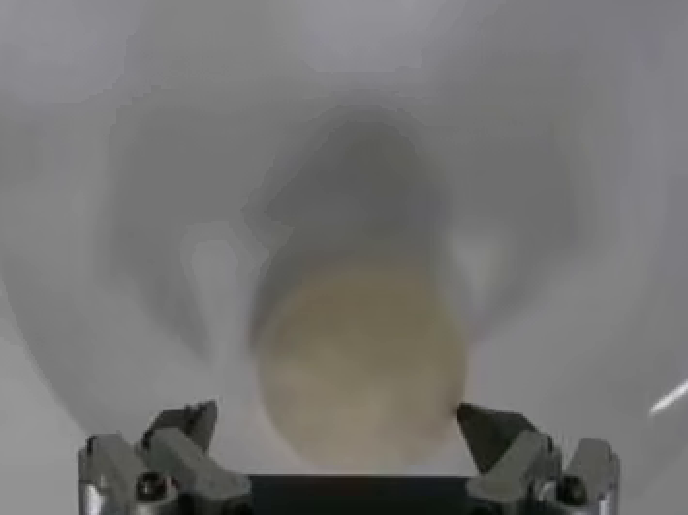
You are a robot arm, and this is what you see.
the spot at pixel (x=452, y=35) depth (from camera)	26.6 cm.
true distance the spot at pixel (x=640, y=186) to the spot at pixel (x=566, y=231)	3.8 cm.
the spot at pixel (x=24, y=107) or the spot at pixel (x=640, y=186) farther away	The spot at pixel (x=640, y=186).
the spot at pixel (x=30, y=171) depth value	23.4 cm.
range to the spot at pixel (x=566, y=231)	27.5 cm.
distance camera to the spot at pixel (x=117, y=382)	24.6 cm.
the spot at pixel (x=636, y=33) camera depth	27.5 cm.
